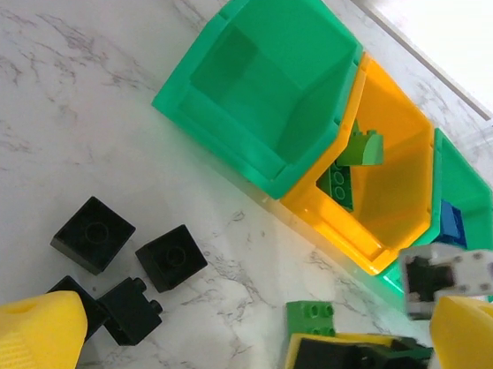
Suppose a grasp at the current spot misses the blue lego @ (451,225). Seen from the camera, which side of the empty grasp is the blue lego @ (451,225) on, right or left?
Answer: right
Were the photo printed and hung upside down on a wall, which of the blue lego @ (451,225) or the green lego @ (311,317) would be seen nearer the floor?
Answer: the blue lego
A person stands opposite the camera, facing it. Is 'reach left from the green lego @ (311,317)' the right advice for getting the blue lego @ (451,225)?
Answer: yes
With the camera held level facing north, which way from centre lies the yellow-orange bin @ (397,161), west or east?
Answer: east
